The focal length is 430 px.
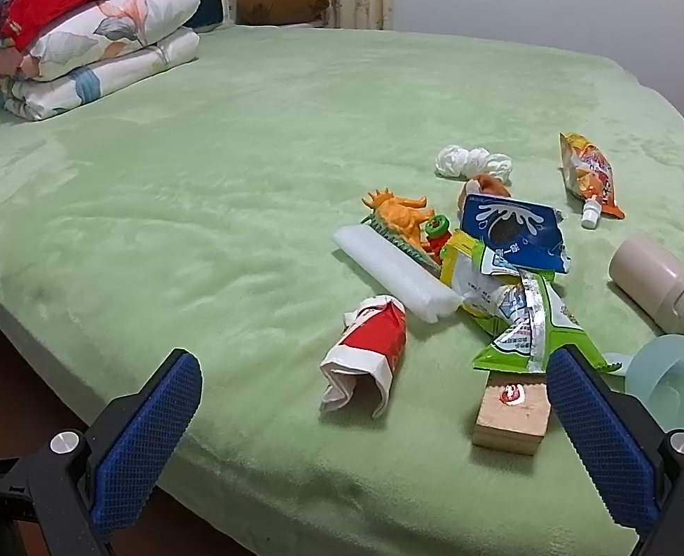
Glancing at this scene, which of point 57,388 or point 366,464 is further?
point 57,388

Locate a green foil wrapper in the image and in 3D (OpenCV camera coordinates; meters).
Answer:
[535, 329], at (0.100, 0.028, 0.208)

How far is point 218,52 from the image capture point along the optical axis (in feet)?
4.54

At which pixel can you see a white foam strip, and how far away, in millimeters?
[398,273], 288 millimeters

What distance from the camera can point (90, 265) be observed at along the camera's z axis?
35.5 cm

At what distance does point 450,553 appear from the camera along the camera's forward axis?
0.613 ft

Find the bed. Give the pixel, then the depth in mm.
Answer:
[203, 228], 388 mm

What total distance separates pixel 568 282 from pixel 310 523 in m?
0.25

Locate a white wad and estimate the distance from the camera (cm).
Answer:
(472,160), 43.9 cm

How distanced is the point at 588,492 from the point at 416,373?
0.400ft

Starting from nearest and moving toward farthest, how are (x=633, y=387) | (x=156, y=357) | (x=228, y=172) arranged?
(x=633, y=387) → (x=156, y=357) → (x=228, y=172)

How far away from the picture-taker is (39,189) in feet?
1.63

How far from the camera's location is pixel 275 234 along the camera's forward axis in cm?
37.5

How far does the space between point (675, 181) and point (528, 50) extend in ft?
3.48

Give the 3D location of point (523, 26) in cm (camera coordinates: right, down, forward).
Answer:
(94.0, -130.9, 183.5)

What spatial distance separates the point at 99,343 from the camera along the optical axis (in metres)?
0.30

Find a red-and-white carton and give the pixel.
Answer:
(365,356)

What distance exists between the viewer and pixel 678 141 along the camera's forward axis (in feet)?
1.83

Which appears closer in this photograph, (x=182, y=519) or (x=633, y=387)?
(x=633, y=387)

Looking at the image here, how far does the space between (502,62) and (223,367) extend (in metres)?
1.14

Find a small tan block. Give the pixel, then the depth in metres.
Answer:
(511, 411), 0.190 metres

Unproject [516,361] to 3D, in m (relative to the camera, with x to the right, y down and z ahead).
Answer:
(0.088, 0.044, 0.205)

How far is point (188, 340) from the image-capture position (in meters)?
0.28
